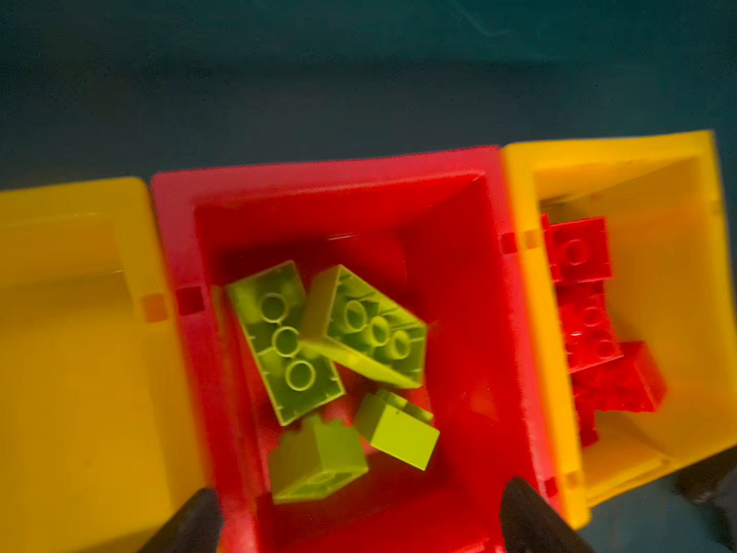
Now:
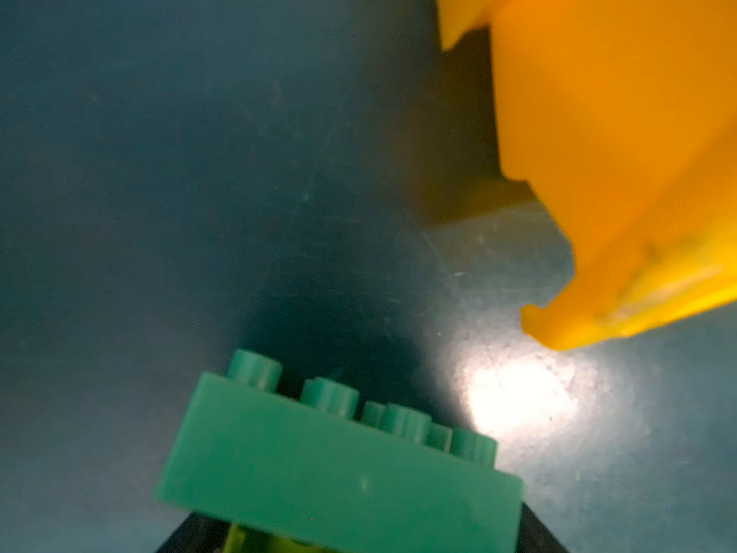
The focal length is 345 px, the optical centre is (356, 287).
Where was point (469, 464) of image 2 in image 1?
moved
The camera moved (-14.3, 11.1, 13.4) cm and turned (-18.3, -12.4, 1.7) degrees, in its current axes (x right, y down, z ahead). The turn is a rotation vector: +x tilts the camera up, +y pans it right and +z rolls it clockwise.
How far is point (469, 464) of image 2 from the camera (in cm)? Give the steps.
In image 1: it moved, so can't triangulate
Depth ≈ 6.8 cm
